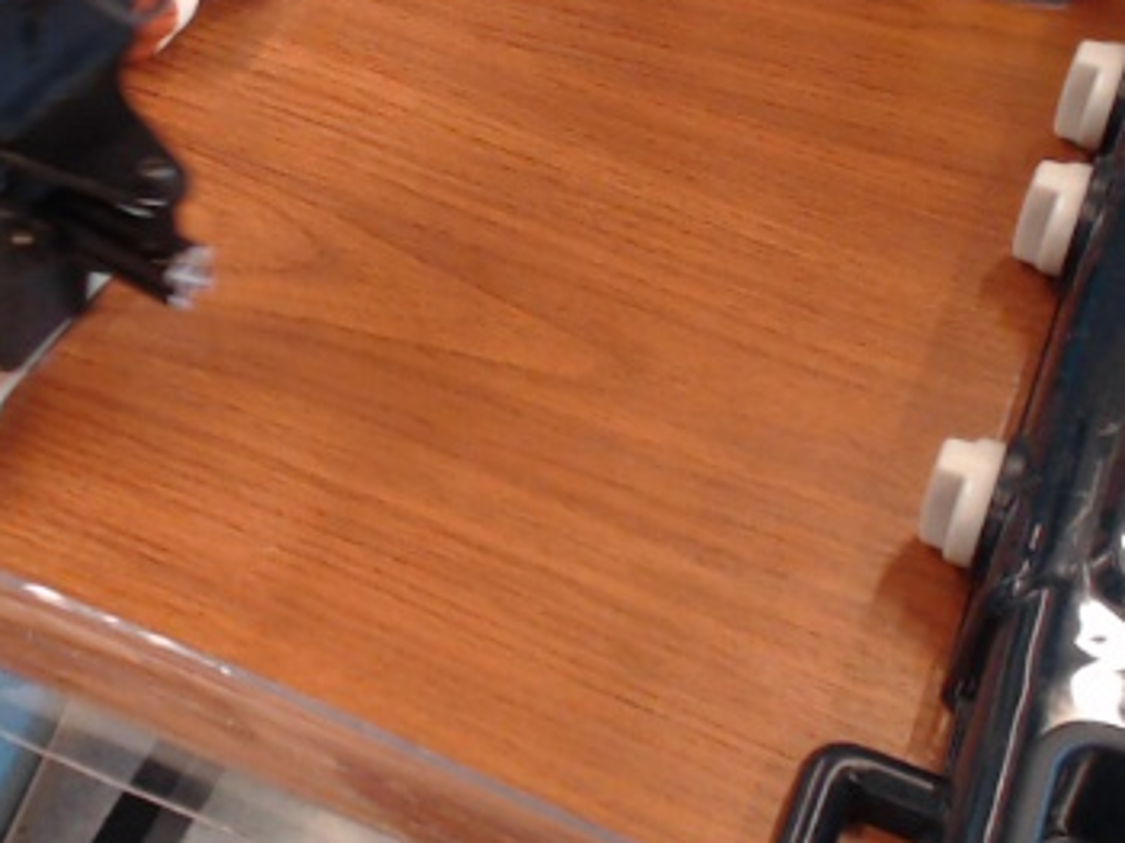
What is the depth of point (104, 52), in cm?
38.5
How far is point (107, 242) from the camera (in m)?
0.38
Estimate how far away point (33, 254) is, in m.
0.38
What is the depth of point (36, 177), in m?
0.38
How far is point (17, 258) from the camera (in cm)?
38.0
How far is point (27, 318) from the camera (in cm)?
39.5
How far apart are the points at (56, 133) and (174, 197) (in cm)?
3.0
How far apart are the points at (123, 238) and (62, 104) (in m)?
0.03
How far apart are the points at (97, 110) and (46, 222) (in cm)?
2.5
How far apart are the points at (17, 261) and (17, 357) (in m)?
0.04
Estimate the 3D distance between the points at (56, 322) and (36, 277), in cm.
3.0
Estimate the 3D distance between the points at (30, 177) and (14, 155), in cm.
1.2
